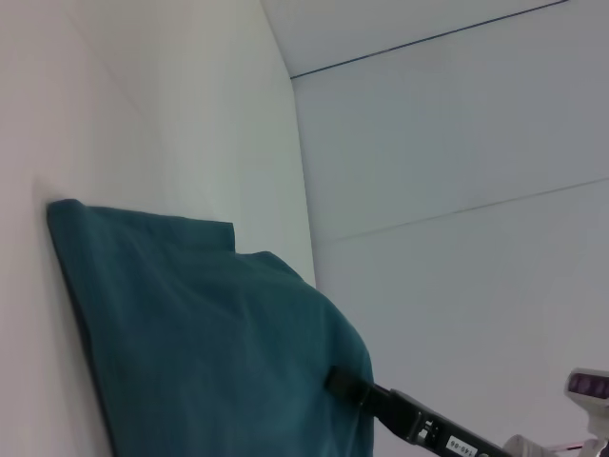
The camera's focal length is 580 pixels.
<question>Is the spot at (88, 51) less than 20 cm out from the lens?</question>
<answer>No</answer>
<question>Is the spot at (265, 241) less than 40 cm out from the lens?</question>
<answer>No</answer>
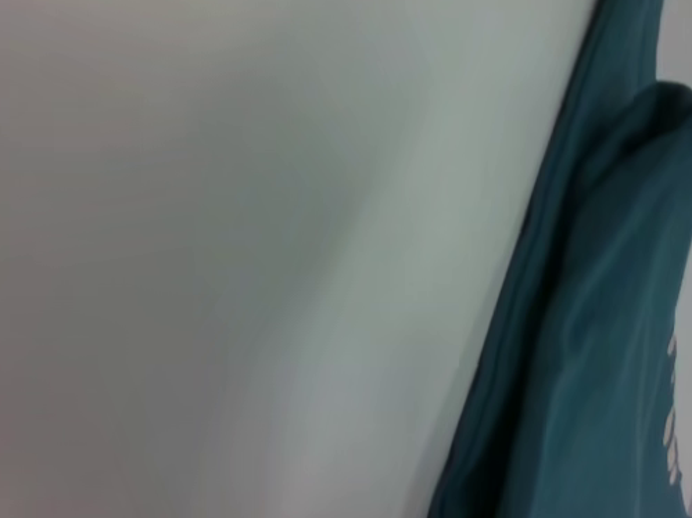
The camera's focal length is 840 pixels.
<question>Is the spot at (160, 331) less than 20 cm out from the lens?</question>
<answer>Yes</answer>
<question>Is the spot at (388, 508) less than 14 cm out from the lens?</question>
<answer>No</answer>
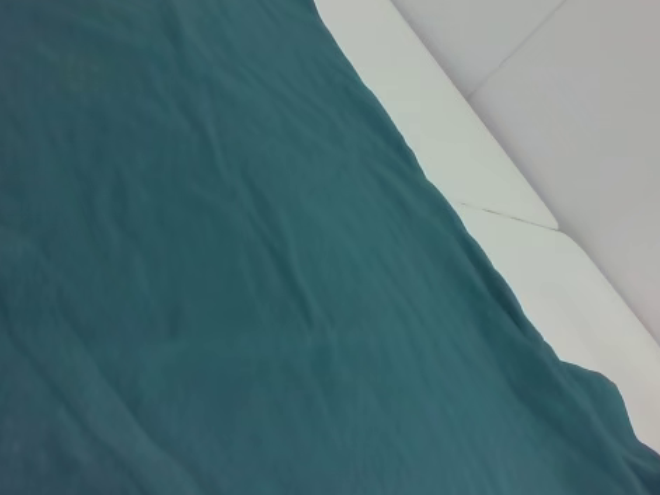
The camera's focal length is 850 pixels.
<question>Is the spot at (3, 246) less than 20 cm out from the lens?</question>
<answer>No</answer>
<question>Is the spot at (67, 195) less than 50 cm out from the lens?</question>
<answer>Yes</answer>
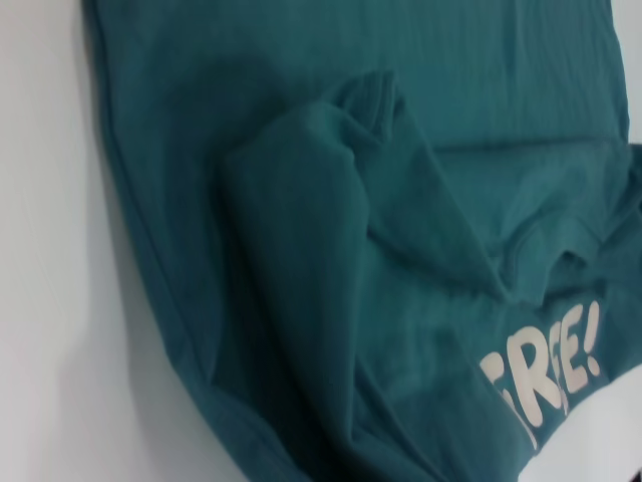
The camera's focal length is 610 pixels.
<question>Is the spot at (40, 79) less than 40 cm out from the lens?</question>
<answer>Yes</answer>
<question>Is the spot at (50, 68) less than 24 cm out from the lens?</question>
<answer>Yes</answer>
